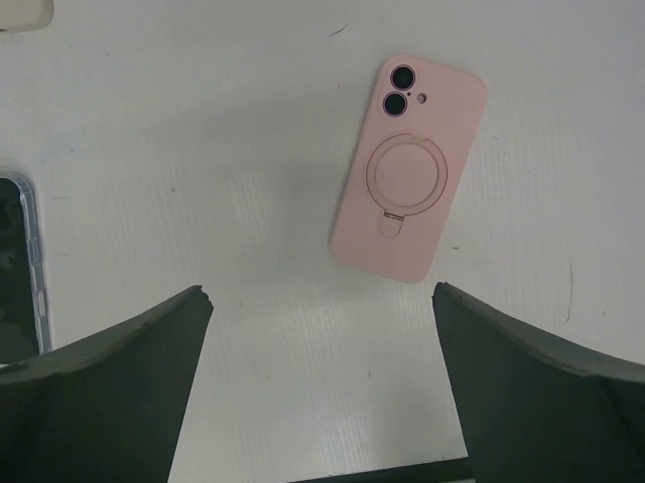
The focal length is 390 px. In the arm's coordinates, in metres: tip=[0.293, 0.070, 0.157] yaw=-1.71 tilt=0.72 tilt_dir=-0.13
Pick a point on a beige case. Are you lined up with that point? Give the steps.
Beige case: pixel (30, 17)
Going straight down, the gripper lands at: (324, 238)
Error right in the picture: about -0.194 m
Error up in the picture: about 0.151 m
Picture right, in the arm's axes = (cos(yaw), sin(yaw)) = (cos(-1.71), sin(-1.71)) = (-0.139, -0.990)
Picture up, in the arm's axes = (-sin(yaw), cos(yaw)) = (0.990, -0.139)
Move = error right * picture right + error up * picture up = -0.194 * (-0.139, -0.990) + 0.151 * (0.990, -0.139) = (0.176, 0.171) m
Target = tip + move = (0.293, 0.070) + (0.176, 0.171) = (0.469, 0.241) m
Length of the move = sqrt(0.176^2 + 0.171^2) = 0.245 m
Lined up (within 0.02 m)? 0.245 >= 0.02, so no
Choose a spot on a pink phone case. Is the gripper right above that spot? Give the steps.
Pink phone case: pixel (408, 165)
Going straight down, the gripper lands at: (324, 238)
Error right in the picture: about 0.060 m
Error up in the picture: about 0.053 m
Picture right, in the arm's axes = (cos(yaw), sin(yaw)) = (cos(-1.71), sin(-1.71)) = (-0.139, -0.990)
Picture up, in the arm's axes = (-sin(yaw), cos(yaw)) = (0.990, -0.139)
Move = error right * picture right + error up * picture up = 0.060 * (-0.139, -0.990) + 0.053 * (0.990, -0.139) = (0.044, -0.067) m
Target = tip + move = (0.293, 0.070) + (0.044, -0.067) = (0.337, 0.003) m
Length of the move = sqrt(0.044^2 + (-0.067)^2) = 0.080 m
Lined up (within 0.02 m)? 0.080 >= 0.02, so no
